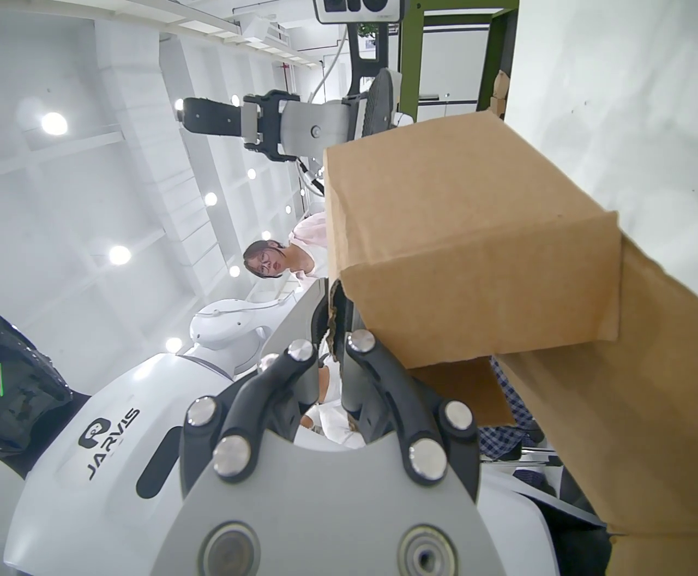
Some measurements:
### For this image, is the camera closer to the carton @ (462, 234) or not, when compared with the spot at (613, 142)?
Yes.

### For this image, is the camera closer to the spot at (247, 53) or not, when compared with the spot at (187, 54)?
No.

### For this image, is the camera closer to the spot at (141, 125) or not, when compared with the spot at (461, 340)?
No.

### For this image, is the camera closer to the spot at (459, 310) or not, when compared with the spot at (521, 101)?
Yes.

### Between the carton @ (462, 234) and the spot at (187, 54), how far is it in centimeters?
Approx. 572.8 centimetres.

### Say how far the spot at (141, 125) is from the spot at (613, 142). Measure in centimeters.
Approx. 501.3 centimetres.

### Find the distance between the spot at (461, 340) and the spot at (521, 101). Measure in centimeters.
Approx. 48.5 centimetres.

